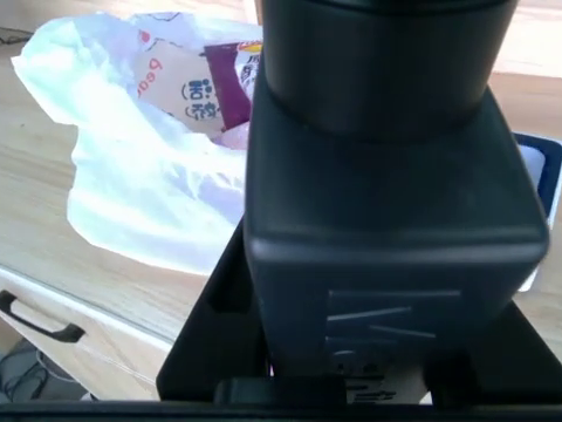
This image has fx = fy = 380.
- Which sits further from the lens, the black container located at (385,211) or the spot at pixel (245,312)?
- The spot at pixel (245,312)
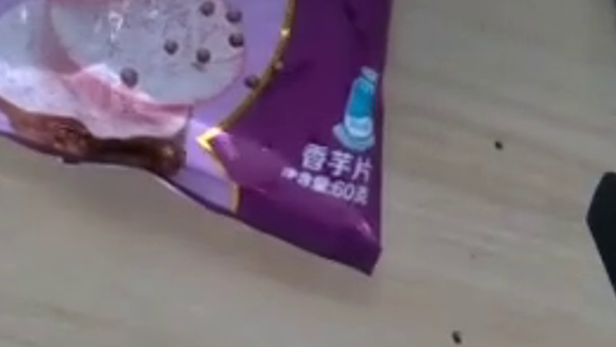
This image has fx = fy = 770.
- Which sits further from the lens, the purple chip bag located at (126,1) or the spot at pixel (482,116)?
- The spot at pixel (482,116)
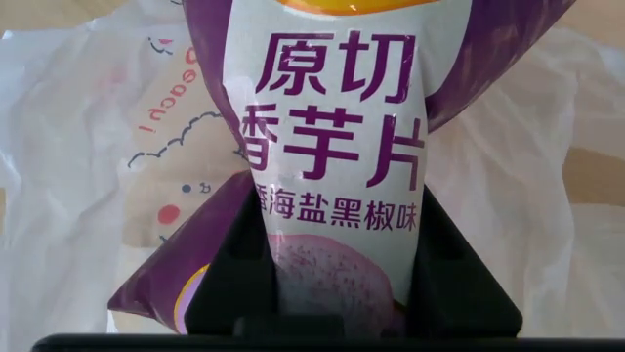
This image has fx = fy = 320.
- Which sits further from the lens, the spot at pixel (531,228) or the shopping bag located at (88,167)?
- The shopping bag located at (88,167)
